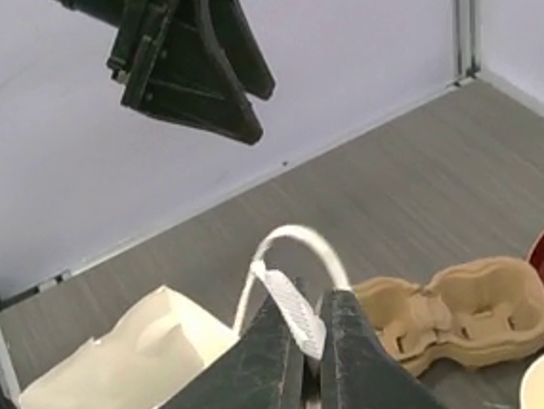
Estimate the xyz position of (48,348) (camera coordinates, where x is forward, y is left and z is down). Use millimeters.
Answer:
(821, 239, 155)

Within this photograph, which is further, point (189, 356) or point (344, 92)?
point (344, 92)

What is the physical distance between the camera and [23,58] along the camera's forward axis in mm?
813

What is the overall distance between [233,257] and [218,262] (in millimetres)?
19

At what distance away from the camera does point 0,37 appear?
2.595ft

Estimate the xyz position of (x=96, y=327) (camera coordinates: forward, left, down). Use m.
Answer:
(0.830, 0.190, 0.135)

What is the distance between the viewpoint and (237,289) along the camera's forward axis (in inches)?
32.60

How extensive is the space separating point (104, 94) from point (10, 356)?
307mm

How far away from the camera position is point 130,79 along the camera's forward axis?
43.4cm

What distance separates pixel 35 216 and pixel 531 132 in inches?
24.45

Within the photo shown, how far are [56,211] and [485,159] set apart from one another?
1.733ft

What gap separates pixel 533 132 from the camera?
3.038 feet

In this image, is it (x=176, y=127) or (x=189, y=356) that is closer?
(x=189, y=356)

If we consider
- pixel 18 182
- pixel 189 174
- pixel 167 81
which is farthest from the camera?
pixel 189 174

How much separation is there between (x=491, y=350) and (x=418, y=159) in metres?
0.35

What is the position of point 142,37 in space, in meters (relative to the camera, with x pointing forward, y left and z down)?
(0.422, 0.071, -0.093)

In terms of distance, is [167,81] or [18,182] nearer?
[167,81]

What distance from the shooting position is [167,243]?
2.986 ft

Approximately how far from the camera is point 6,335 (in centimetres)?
84.9

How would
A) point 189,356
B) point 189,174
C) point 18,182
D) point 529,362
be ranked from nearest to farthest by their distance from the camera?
point 189,356 → point 529,362 → point 18,182 → point 189,174

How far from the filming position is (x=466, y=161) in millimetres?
911

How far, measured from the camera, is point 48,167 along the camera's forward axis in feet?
2.93

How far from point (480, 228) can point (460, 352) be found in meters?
0.21
